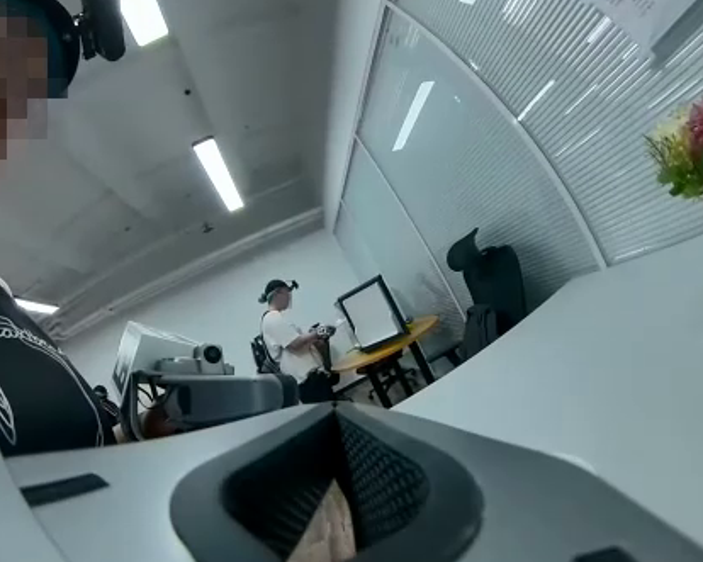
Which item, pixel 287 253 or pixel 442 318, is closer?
pixel 442 318

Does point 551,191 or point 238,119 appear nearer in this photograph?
point 551,191

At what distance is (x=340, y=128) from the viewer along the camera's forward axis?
2280mm

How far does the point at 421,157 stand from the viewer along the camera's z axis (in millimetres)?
1550

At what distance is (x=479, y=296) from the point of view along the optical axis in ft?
4.43

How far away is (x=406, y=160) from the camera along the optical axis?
1.72m

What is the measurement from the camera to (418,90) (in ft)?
4.16

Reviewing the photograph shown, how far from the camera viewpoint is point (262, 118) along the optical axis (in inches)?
115.00

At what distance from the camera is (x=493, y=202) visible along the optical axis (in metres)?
1.21

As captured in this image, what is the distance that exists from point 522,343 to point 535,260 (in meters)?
0.64

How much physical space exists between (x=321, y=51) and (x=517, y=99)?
1944mm

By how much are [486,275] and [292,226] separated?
3575 millimetres

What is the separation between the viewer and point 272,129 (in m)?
3.17

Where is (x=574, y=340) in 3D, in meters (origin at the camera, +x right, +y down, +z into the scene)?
(0.543, 0.143, 0.506)

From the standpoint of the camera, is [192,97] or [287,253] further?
[287,253]

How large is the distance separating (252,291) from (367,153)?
301.1cm

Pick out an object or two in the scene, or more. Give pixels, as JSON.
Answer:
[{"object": "person", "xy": [286, 337]}]

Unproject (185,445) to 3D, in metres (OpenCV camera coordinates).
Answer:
(-0.055, 0.055, 0.068)
